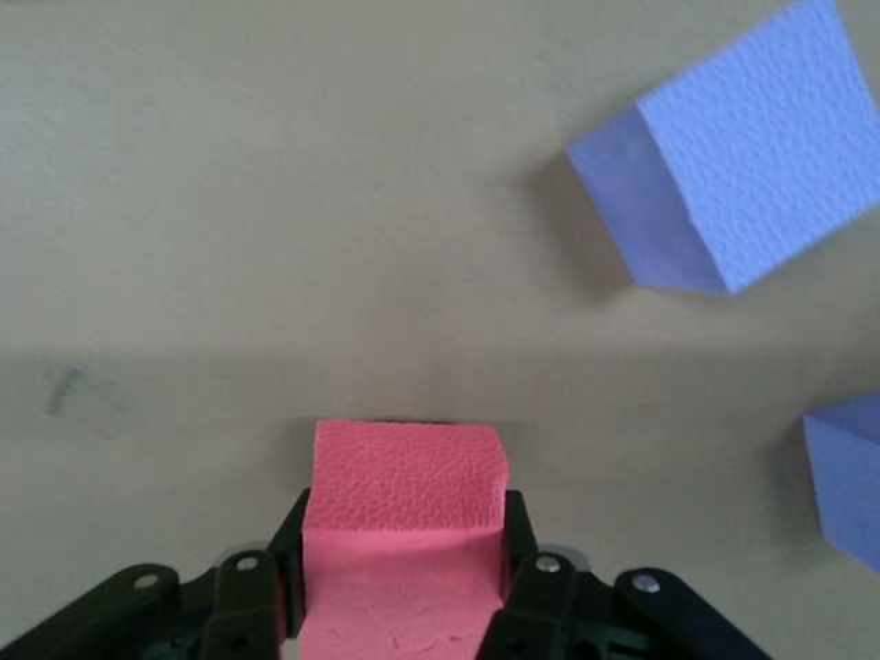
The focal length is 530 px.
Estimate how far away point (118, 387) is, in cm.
19.4
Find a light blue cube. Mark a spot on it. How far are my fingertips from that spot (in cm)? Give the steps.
Where the fingertips would meet: at (410, 537), depth ≈ 16.4 cm
Light blue cube: at (737, 164), depth ≈ 14.2 cm
Ahead = object depth − fingertip depth = 14.2 − 16.4 = -2.2 cm
Right of the fingertips ≈ 8.9 cm
Down from the fingertips ≈ -10.8 cm
Distance = √(ahead² + right² + down²) = √((-2.2)² + 8.9² + (-10.8)²) = 14.2 cm
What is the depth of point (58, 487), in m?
0.197
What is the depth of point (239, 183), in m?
0.187
